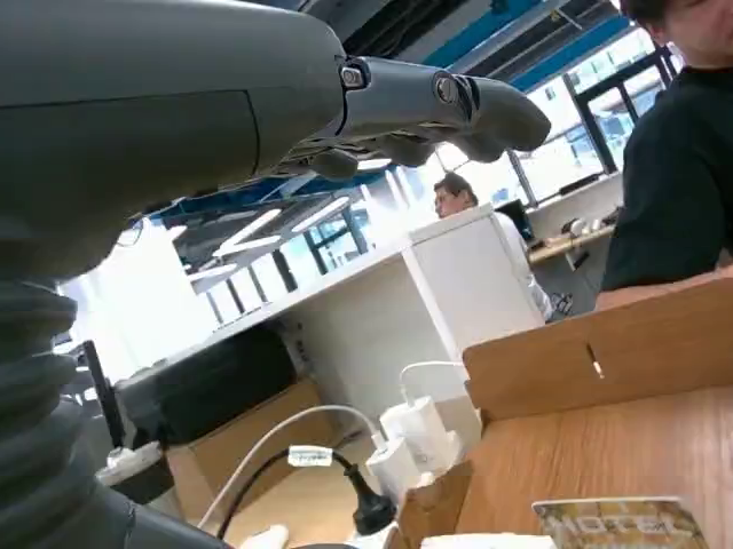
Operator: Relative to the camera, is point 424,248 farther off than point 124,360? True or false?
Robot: false
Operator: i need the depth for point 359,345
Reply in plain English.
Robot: From where the picture was taken, point 359,345 is about 84.1 cm away.
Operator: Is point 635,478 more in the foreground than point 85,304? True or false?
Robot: true
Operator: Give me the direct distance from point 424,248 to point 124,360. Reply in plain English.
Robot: The distance of point 424,248 from point 124,360 is about 399.6 cm.
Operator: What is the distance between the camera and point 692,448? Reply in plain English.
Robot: The z-distance from the camera to point 692,448 is 24.8 cm.
